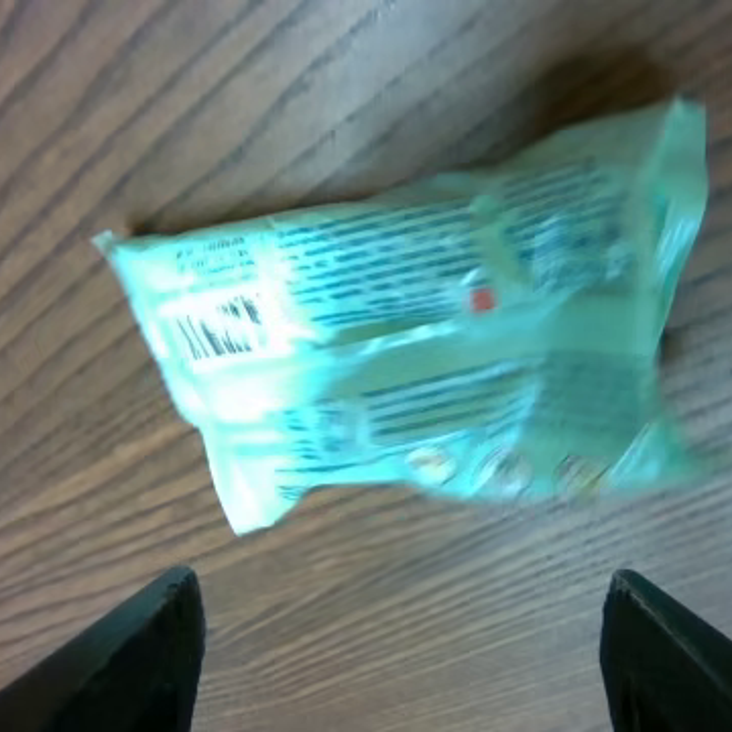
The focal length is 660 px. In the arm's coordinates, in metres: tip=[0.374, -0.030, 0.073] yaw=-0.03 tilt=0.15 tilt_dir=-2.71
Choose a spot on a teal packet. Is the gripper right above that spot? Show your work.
Teal packet: at (401, 336)
Where the gripper would land: (433, 409)
Error right in the picture ≈ -0.007 m
Error up in the picture ≈ 0.016 m
Picture right, in the arm's axes = (cos(yaw), sin(yaw)) = (cos(-0.03), sin(-0.03)) = (1.000, -0.030)
Picture up, in the arm's axes = (-sin(yaw), cos(yaw)) = (0.030, 1.000)
Move = error right * picture right + error up * picture up = -0.007 * (1.000, -0.030) + 0.016 * (0.030, 1.000) = (-0.007, 0.016) m
Goal = tip + move = (0.374, -0.030) + (-0.007, 0.016) = (0.367, -0.014) m
Length of the move = sqrt((-0.007)^2 + 0.016^2) = 0.017 m
Lined up (within 0.02 m)? 0.017 < 0.02, so yes
